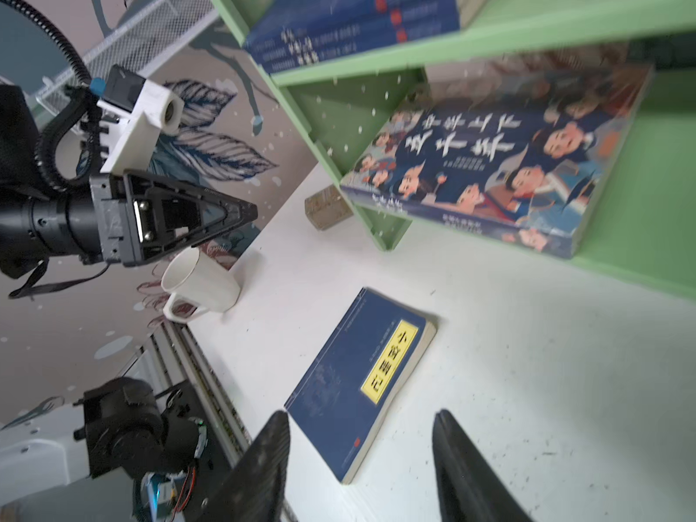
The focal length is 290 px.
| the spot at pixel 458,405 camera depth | 30.1 centimetres |
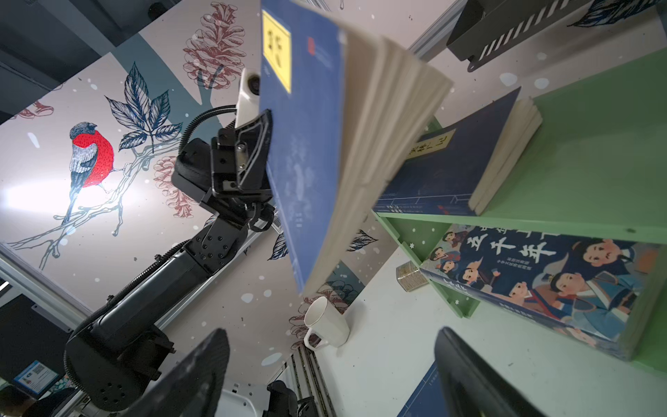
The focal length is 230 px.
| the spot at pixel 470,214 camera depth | 21.3 centimetres |
